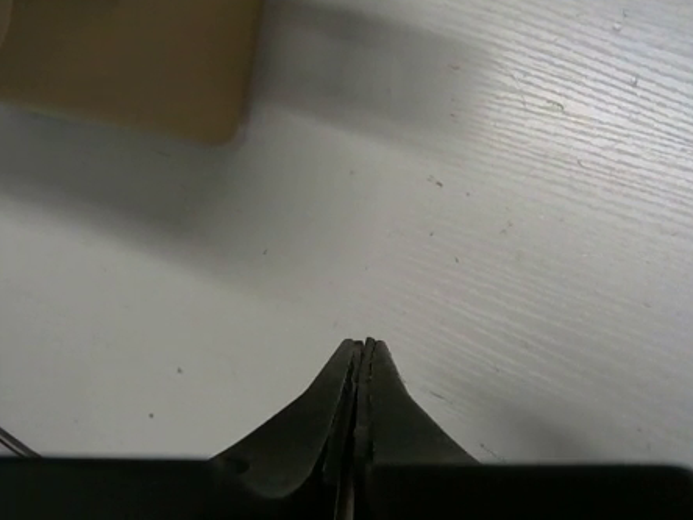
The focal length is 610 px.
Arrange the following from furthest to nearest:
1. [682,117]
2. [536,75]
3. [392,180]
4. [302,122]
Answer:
1. [302,122]
2. [392,180]
3. [536,75]
4. [682,117]

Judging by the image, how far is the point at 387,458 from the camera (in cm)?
7.7

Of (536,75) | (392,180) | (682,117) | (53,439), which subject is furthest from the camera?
(53,439)

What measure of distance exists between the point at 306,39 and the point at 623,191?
16.8 cm

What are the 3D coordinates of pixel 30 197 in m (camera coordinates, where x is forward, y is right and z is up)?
(0.396, -0.197, 0.039)

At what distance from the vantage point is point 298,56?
1.021 feet

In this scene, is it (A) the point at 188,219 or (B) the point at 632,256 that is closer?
(B) the point at 632,256

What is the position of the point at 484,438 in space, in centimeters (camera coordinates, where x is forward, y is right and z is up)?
(26.8, 6.2, -8.0)

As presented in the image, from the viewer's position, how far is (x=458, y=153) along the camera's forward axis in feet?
0.901

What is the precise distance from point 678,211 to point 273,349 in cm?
19.9

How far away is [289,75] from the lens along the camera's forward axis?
0.313 metres

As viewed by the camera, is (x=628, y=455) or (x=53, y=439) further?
(x=53, y=439)

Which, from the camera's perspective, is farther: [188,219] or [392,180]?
[188,219]

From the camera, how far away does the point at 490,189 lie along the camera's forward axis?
0.880ft

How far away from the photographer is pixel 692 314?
0.761ft

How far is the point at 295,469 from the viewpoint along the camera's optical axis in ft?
0.241

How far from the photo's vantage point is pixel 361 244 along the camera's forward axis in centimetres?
29.6

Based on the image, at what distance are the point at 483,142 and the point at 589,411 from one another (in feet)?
0.410

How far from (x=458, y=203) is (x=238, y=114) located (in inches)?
4.87

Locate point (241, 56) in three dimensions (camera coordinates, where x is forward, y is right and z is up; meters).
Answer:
(0.308, -0.051, 0.099)

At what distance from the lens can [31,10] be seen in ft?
0.662

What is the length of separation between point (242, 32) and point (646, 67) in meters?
0.185

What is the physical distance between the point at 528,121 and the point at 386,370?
0.581 ft
